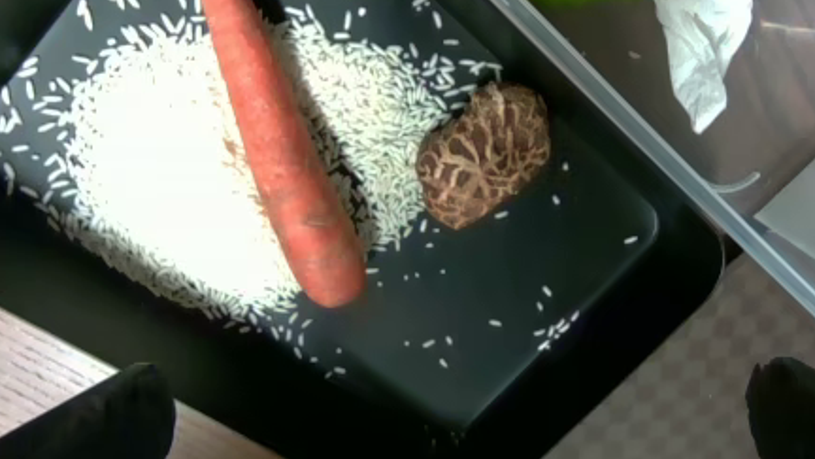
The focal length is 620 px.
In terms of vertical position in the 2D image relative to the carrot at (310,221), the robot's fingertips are further down.
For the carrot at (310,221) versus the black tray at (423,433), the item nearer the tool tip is the carrot.
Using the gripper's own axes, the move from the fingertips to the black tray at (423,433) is 1.9 cm to the left, 18.0 cm down and 15.0 cm forward.
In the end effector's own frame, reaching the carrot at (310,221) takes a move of 5.6 cm to the left, 4.4 cm down and 12.7 cm forward.
